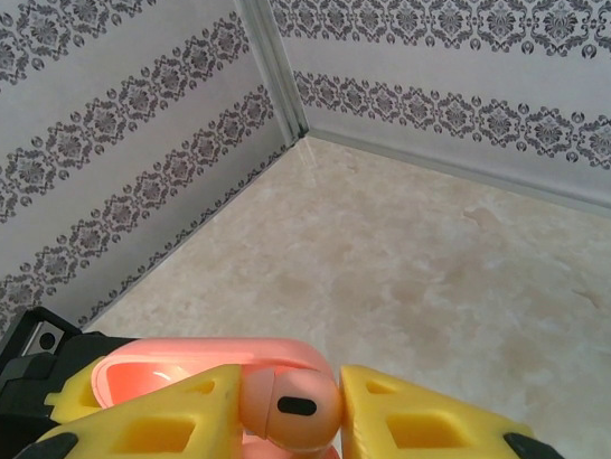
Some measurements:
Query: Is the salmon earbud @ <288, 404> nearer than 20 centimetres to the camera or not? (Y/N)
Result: Y
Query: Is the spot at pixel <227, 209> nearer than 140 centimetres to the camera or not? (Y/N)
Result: Y
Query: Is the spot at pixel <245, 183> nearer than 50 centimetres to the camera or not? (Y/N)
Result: N
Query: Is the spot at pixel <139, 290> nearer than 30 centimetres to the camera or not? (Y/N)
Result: N
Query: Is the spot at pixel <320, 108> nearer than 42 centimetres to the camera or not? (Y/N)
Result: N
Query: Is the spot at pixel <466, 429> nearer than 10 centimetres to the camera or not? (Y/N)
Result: Y
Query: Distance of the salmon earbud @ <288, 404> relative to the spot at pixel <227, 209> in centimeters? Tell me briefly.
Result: Approximately 66.0 centimetres.
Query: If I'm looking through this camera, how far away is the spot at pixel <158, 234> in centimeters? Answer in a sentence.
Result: I'd say 74.2 centimetres.
